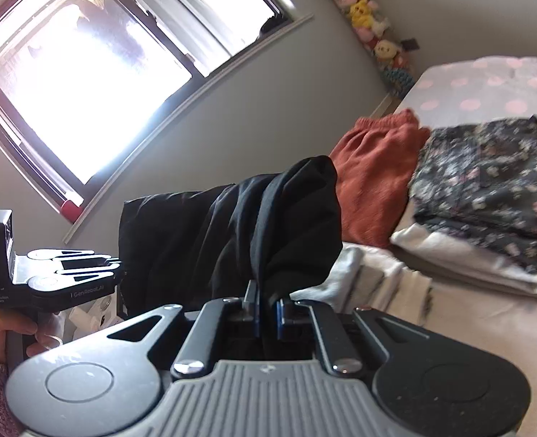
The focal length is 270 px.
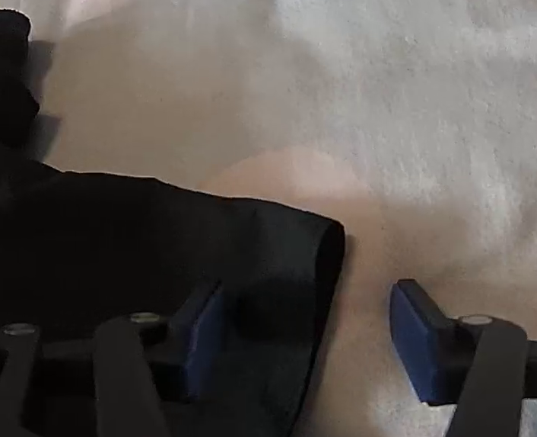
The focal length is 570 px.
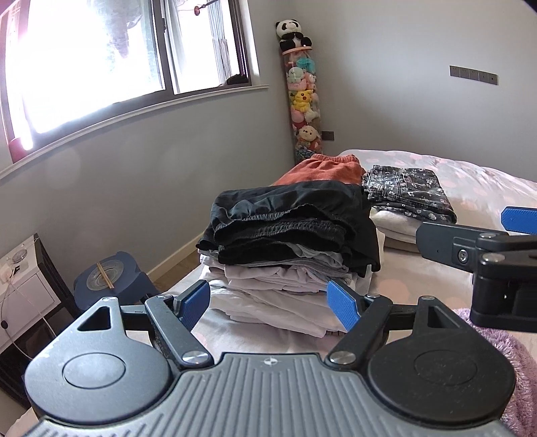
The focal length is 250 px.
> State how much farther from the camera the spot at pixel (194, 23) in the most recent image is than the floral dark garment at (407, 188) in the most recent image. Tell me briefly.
Roughly 68.5 centimetres.
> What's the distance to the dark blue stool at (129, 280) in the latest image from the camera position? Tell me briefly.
Roughly 65.5 centimetres from the viewpoint.
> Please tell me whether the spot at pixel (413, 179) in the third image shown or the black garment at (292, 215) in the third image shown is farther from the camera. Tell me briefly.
Farther: the spot at pixel (413, 179) in the third image shown
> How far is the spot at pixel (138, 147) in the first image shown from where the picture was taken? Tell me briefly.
Close to 111.4 centimetres.
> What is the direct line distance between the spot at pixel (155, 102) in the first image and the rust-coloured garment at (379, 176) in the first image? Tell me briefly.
approx 120.2 centimetres
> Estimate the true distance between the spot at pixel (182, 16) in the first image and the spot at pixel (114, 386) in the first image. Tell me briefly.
Around 163.6 centimetres, point to point.
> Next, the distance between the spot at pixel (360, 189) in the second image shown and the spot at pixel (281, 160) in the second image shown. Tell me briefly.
Roughly 2.9 centimetres in a straight line.
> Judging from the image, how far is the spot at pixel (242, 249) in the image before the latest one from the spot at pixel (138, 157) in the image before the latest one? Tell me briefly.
Looks like 7.6 centimetres.
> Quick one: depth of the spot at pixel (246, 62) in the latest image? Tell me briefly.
It's about 164.3 centimetres away.
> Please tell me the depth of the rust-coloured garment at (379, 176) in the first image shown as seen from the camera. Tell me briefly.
44.5 centimetres from the camera.
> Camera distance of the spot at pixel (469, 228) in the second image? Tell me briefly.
About 15.5 centimetres from the camera.
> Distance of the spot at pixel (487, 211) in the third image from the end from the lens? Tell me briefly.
Close to 26.7 centimetres.
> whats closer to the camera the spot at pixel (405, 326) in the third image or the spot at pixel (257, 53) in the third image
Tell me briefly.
the spot at pixel (405, 326) in the third image
